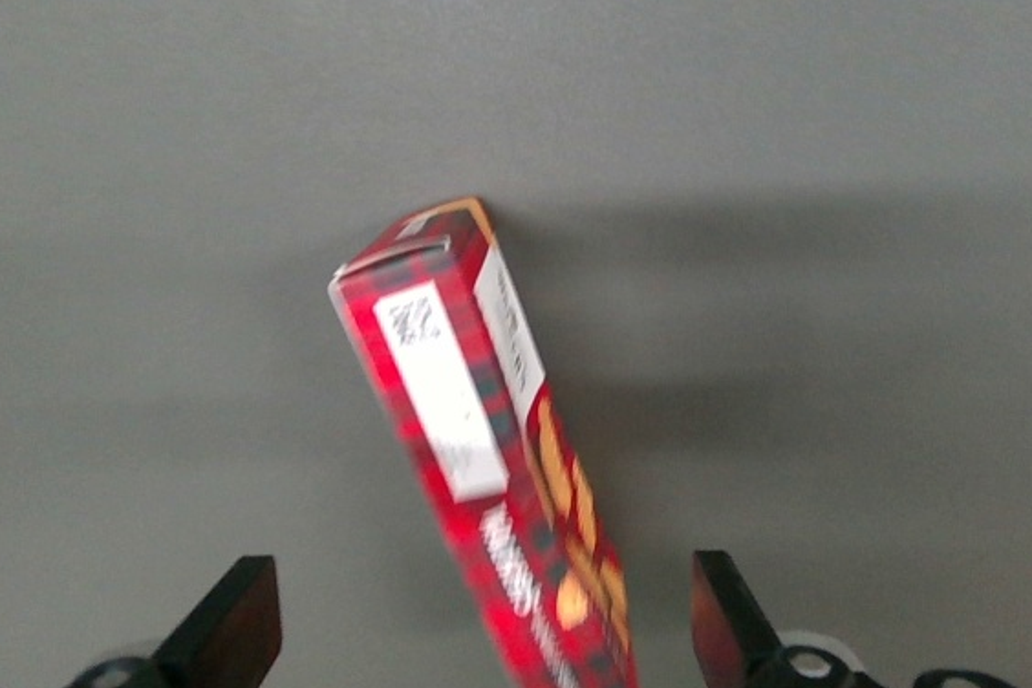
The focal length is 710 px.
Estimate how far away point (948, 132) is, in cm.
29.4
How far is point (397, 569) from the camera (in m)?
0.382
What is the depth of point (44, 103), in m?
0.309
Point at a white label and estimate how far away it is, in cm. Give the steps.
Position in the image: (410, 315)
Endpoints: (402, 291), (484, 497)
Span in pixels = √((484 - 402)² + (497 - 291)²) = 222 px
Physical span ≈ 7.5 cm
Distance = focal length × physical span / span in pixels = 710 × 7.5 / 222 = 24.0 cm
